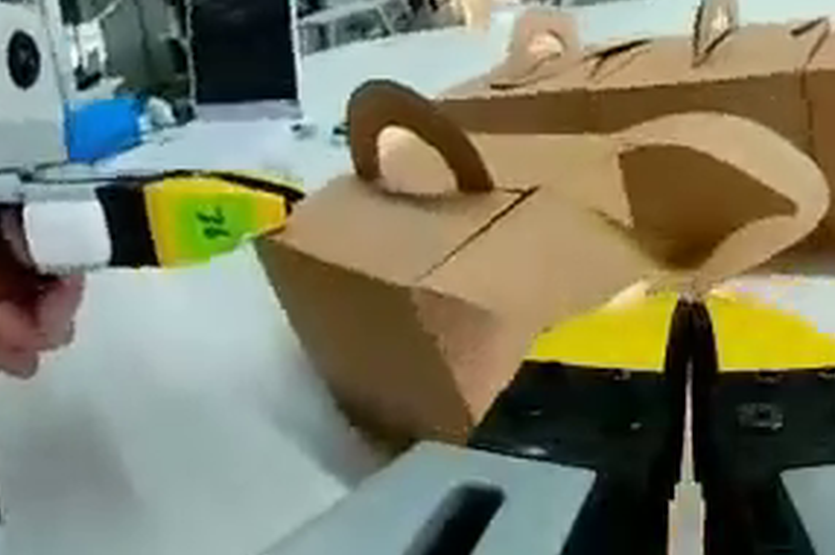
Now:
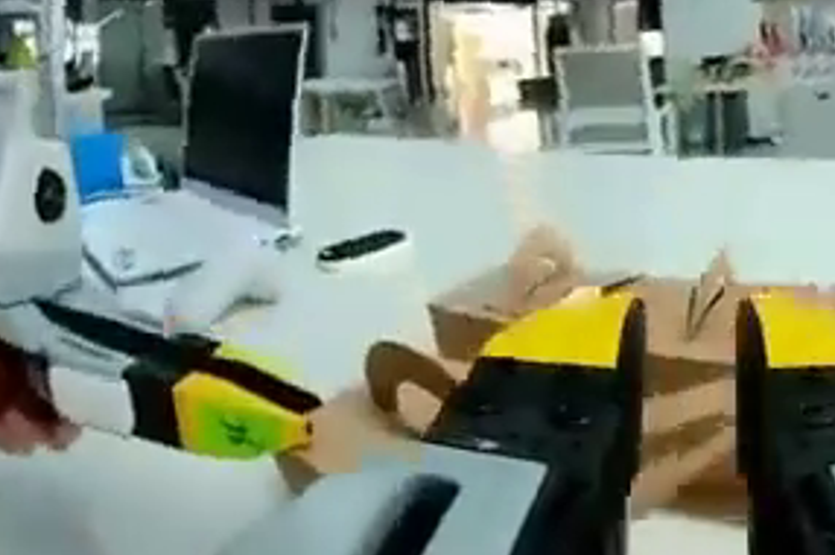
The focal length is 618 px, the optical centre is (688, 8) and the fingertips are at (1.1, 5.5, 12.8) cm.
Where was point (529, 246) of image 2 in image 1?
[530, 23]
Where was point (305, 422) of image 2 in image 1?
[285, 205]
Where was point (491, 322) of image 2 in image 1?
[500, 106]
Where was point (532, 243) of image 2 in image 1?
[533, 20]
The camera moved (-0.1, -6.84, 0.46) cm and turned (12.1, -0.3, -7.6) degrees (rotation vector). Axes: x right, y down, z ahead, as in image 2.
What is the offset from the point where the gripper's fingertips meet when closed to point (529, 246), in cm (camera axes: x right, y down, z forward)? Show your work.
Same point in image 1: (530, 23)
Lens distortion: too large to triangulate
Depth ≈ 31.4 cm
Right of the camera ≈ -8.7 cm
Down from the camera ≈ 13.1 cm
From the fingertips = (right, down, depth) − fingertips = (-8.7, 13.1, 31.4) − (1.1, 5.5, 12.8) = (-9.8, 7.6, 18.6) cm
Between the fingers? no
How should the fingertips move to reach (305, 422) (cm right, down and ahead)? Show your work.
Same point in image 1: (285, 205)
Lens distortion: too large to triangulate
Depth ≈ 15.1 cm
Right of the camera ≈ -13.7 cm
Down from the camera ≈ 14.8 cm
From the fingertips = (right, down, depth) − fingertips = (-13.7, 14.8, 15.1) − (1.1, 5.5, 12.8) = (-14.8, 9.3, 2.3) cm
Between the fingers? no
